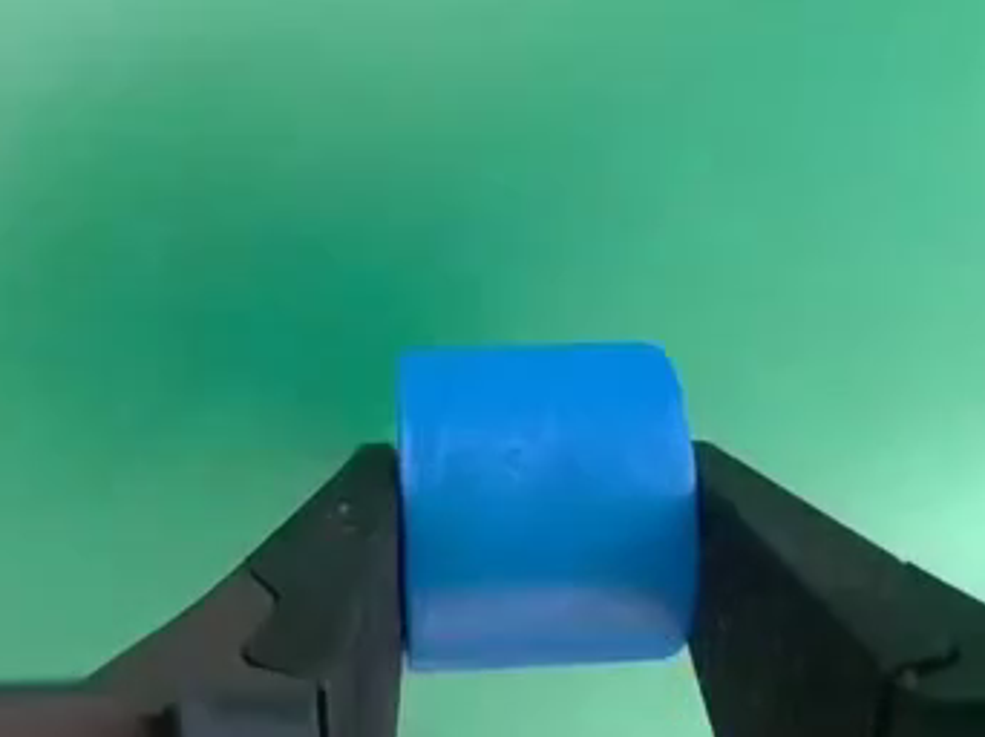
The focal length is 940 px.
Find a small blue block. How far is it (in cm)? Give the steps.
Location: (545, 467)
Endpoints: (541, 348), (555, 664)
Apparent size = sqrt((555 - 541)**2 + (664 - 348)**2) = 316 px
True size ~ 3.1 cm
Depth = focal length * true size / apparent size = 940 * 3.1 / 316 = 9.2 cm
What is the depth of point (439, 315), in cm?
14.4
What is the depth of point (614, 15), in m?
0.141
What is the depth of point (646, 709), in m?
0.179
